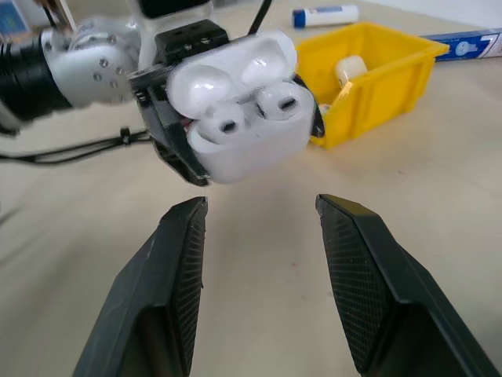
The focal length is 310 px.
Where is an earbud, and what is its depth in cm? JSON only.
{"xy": [278, 98], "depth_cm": 12.9}
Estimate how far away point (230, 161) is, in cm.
13.1
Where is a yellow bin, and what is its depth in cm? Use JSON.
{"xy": [394, 75], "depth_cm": 33.6}
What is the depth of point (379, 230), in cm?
7.0
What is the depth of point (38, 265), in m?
0.273
